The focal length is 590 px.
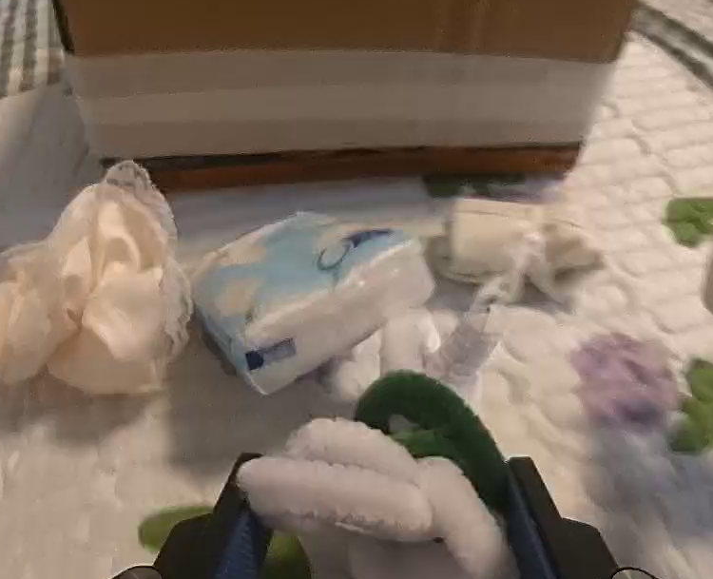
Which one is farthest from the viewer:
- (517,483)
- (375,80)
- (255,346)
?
(375,80)

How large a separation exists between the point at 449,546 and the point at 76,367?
0.113 metres

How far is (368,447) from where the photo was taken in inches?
4.29

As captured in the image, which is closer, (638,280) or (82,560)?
(82,560)

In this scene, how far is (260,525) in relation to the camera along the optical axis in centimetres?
10.1

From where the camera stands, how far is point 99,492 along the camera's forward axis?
0.147 metres

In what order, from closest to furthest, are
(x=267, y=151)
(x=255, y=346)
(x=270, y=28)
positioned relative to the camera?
(x=255, y=346), (x=270, y=28), (x=267, y=151)

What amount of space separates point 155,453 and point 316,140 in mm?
131

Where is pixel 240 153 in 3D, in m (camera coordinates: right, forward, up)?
(-0.046, 0.226, 0.054)

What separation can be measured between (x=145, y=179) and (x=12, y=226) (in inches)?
4.63

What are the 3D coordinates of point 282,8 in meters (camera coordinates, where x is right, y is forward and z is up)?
(-0.025, 0.178, 0.093)

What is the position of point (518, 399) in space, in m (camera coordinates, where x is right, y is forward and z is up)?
(0.051, 0.177, -0.034)

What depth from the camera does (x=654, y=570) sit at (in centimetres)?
13.2

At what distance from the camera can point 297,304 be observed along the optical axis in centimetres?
13.2

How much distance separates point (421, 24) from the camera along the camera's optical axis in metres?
0.188

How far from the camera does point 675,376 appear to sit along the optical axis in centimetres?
18.6

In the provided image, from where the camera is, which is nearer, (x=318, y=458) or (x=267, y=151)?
(x=318, y=458)

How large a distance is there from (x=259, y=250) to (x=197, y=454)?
2.36 inches

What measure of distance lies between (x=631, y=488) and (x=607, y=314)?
7.4 cm

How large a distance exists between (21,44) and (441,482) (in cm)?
42.0

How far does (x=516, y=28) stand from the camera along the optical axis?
0.193 m

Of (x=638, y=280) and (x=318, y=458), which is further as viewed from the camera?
(x=638, y=280)

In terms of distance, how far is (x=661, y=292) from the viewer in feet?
0.700
